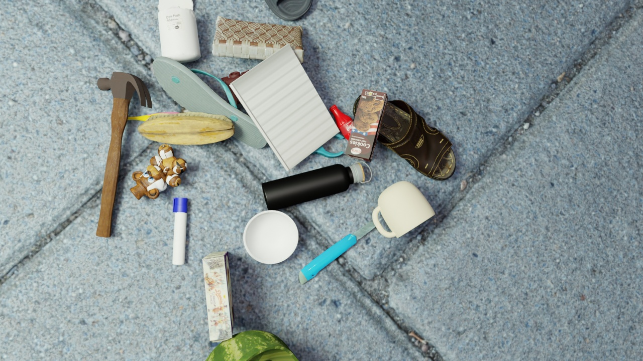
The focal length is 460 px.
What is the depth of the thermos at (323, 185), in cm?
96.1
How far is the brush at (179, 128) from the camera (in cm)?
92.0
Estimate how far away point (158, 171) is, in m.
0.879
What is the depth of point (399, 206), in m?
0.918
